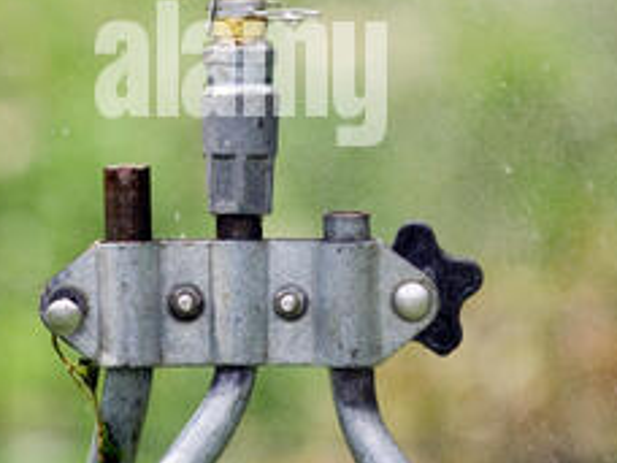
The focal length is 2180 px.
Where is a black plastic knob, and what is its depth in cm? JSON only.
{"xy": [445, 282], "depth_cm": 99.5}
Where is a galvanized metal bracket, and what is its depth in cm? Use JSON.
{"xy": [239, 301], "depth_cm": 97.0}
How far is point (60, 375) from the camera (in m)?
1.294
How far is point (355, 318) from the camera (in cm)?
96.8
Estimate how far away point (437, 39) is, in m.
1.278
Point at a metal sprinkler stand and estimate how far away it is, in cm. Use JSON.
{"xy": [250, 293], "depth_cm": 97.0}
